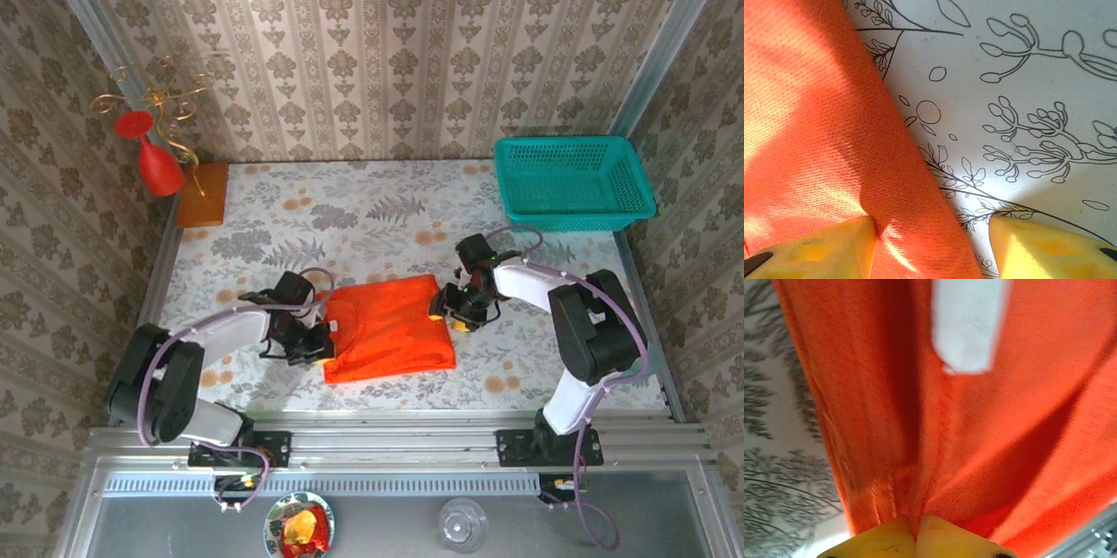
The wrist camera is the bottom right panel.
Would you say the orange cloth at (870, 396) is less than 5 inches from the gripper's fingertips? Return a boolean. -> True
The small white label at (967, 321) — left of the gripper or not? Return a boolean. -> False
